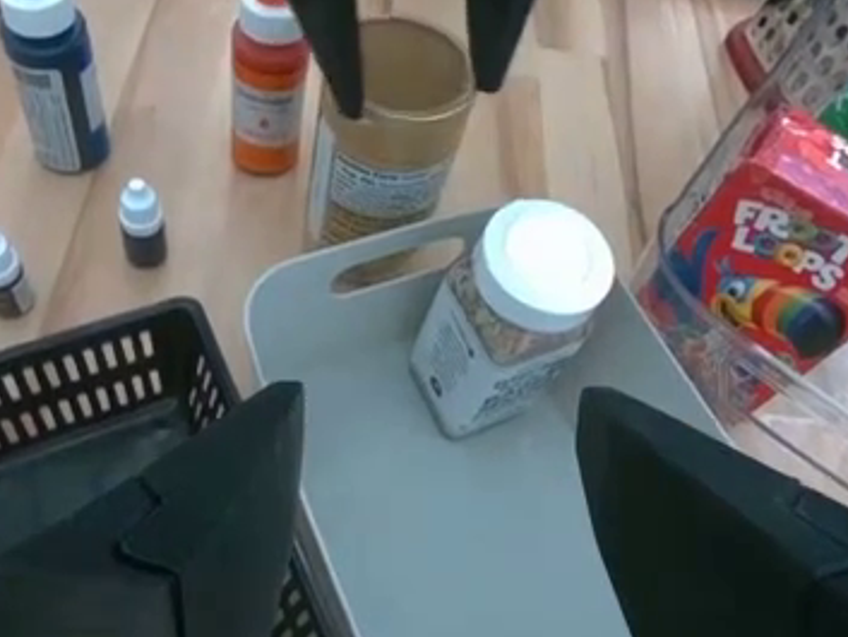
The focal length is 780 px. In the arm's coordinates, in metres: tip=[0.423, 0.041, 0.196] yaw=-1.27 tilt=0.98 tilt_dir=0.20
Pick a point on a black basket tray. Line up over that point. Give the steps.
Black basket tray: at (30, 455)
Where the gripper would land: (345, 629)
Gap right in the image ≈ -0.117 m
Gap up in the image ≈ 0.067 m
Image right, in the arm's axes = (cos(yaw), sin(yaw)) = (cos(-1.27), sin(-1.27)) = (0.296, -0.955)
Image up, in the arm's axes = (-sin(yaw), cos(yaw)) = (0.955, 0.296)
Move = gap right × image right + gap up × image up = -0.117 × (0.296, -0.955) + 0.067 × (0.955, 0.296) = (0.029, 0.132) m
Goal = tip + move = (0.423, 0.041) + (0.029, 0.132) = (0.452, 0.173) m
Distance to move = √(0.029² + 0.132²) = 0.135 m
Lined up to begin with (within 0.02 m)? 0.135 ≥ 0.02, so no
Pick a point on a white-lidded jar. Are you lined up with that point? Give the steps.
White-lidded jar: at (505, 316)
Where the gripper would land: (345, 629)
Gap right in the image ≈ 0.045 m
Gap up in the image ≈ 0.089 m
Image right, in the arm's axes = (cos(yaw), sin(yaw)) = (cos(-1.27), sin(-1.27)) = (0.296, -0.955)
Image up, in the arm's axes = (-sin(yaw), cos(yaw)) = (0.955, 0.296)
Move = gap right × image right + gap up × image up = 0.045 × (0.296, -0.955) + 0.089 × (0.955, 0.296) = (0.098, -0.017) m
Goal = tip + move = (0.423, 0.041) + (0.098, -0.017) = (0.521, 0.024) m
Distance to move = √(0.098² + (-0.017)²) = 0.099 m
Lined up (within 0.02 m)? 0.099 ≥ 0.02, so no
